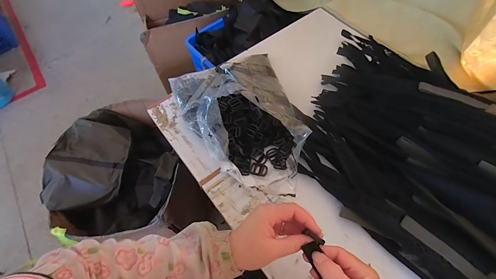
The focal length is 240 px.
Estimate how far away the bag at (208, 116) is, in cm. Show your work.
Opposite edges: (217, 66), (290, 194)
Actual size ≈ 32.8 cm
Apparent size = √((290 - 217)² + (194 - 66)²) = 147 px
Distance from the camera = focal length × actual size / apparent size = 240 × 32.8 / 147 = 53.6 cm
